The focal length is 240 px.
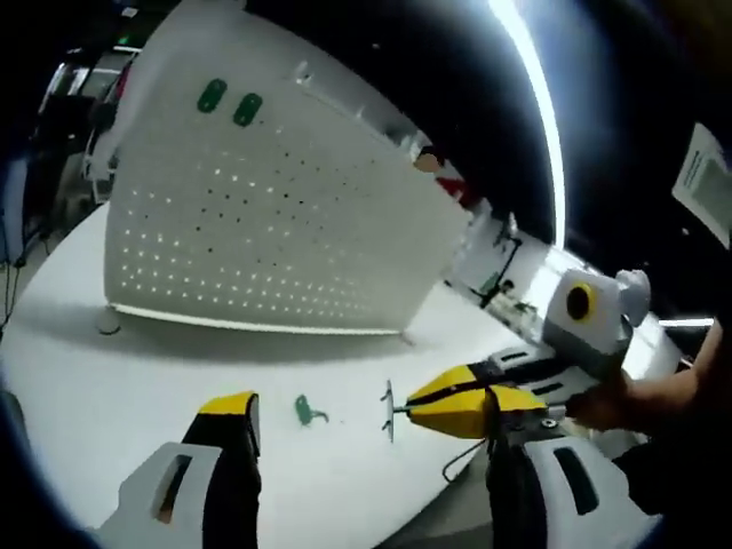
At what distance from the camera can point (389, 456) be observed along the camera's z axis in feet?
0.891

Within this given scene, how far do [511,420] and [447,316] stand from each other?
1.113 meters

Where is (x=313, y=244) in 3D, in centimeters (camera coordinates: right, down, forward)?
(-8.8, -5.6, 37.7)

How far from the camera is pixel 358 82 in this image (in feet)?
7.650

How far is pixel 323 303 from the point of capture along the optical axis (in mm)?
455

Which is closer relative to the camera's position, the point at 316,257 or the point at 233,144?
the point at 233,144

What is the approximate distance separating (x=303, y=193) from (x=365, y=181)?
105 mm

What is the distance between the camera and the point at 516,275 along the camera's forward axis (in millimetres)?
4679

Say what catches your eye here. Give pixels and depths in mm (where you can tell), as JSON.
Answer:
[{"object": "white perforated mounting plate", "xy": [275, 217], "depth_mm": 316}, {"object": "white bench", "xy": [114, 389]}]

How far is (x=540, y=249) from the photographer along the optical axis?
451.8 centimetres

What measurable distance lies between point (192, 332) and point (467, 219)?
658 mm

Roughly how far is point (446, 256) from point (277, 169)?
1.580ft

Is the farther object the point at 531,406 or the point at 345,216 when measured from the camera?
the point at 345,216

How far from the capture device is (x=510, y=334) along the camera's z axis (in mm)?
1538

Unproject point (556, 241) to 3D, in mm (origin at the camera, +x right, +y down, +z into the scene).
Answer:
(4053, -822, 4094)

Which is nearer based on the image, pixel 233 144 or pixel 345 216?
pixel 233 144

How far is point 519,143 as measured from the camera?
247.9 centimetres

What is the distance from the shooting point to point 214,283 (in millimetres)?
305
